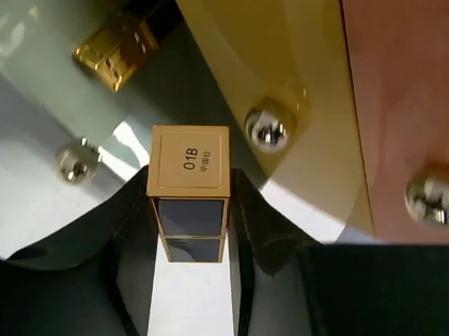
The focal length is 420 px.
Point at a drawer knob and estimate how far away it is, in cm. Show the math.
Location: (442, 195)
Opposite edges: (441, 168), (441, 228)
Apparent span = 228 − 168 = 60 px
Physical span ≈ 2.1 cm
Depth = focal length × physical span ÷ apparent span = 420 × 2.1 ÷ 60 = 14.7 cm
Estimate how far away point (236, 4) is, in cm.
14.5
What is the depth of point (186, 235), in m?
0.140
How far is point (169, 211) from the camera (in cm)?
12.6
